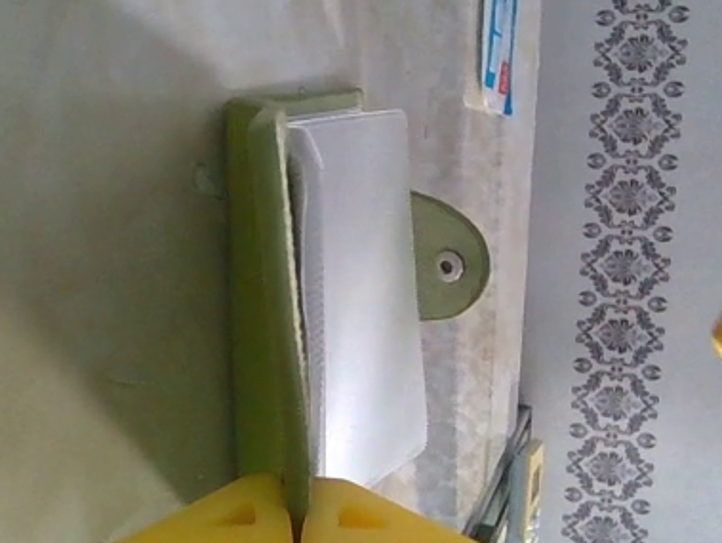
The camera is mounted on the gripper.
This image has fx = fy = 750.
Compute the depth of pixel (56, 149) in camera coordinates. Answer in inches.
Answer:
4.1 in
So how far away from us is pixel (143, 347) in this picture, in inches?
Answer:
5.1 in
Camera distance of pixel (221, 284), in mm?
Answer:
153 mm
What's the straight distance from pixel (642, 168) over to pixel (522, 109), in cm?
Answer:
17.9 cm
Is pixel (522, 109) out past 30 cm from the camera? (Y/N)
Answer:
Y
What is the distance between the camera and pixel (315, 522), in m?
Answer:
0.079 m
